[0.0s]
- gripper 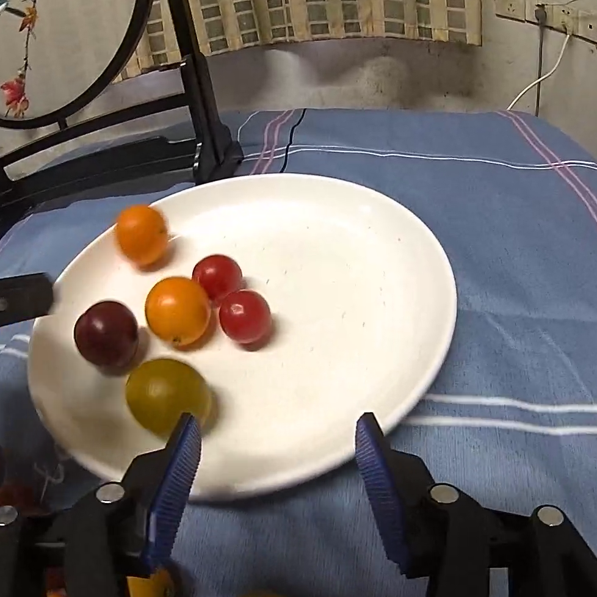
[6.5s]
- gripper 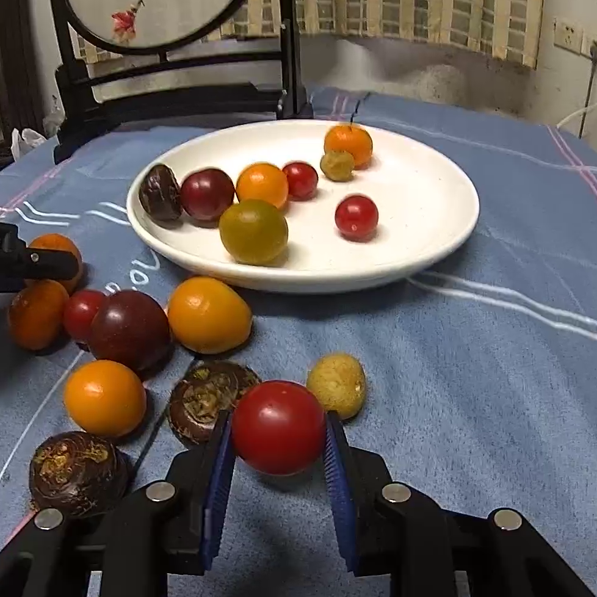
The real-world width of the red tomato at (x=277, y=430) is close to 29 millimetres.
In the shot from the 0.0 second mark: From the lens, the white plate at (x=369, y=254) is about 245 millimetres away.
